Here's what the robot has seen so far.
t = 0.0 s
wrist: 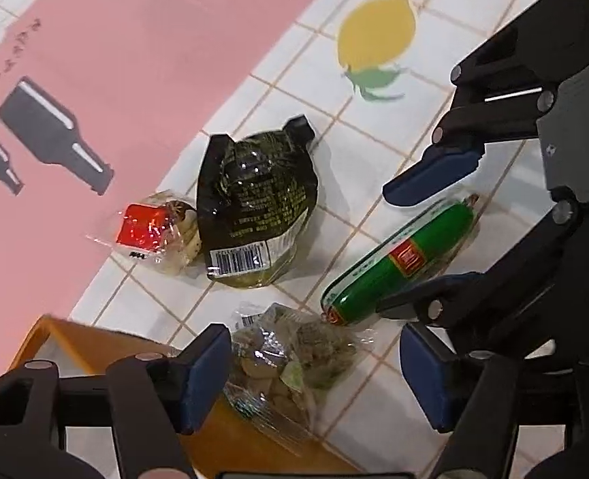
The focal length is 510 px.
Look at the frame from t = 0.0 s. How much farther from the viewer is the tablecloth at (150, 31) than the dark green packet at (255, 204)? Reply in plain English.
Relative to the dark green packet at (255, 204), the tablecloth at (150, 31) is further back by 95 millimetres.
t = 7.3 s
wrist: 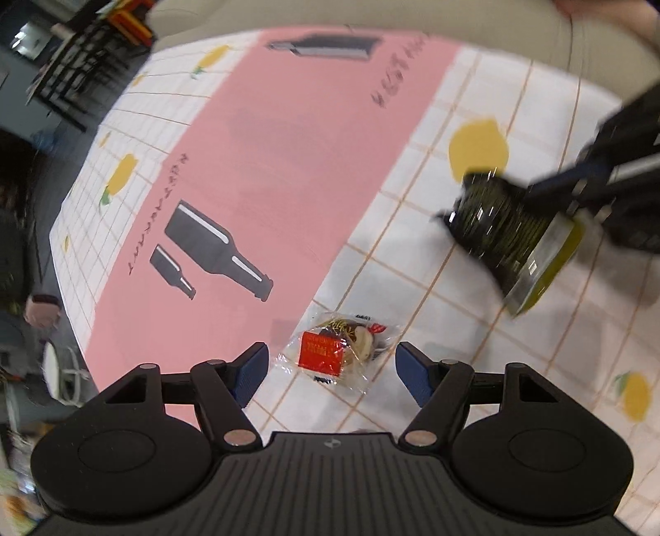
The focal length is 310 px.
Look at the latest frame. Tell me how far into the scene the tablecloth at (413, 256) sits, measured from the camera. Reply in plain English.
The image puts the tablecloth at (413, 256) at a depth of 203 millimetres.
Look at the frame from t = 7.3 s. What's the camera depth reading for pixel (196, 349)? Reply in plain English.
The image puts pixel (196, 349) at a depth of 261 millimetres.
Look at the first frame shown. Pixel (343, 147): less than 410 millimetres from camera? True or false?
true
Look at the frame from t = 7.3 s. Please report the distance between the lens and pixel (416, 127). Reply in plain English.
The distance between the camera and pixel (416, 127) comes out to 221 millimetres.
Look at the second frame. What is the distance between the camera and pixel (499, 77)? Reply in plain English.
The camera sees pixel (499, 77) at a depth of 197 millimetres.
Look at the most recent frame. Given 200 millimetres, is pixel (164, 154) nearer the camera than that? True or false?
false
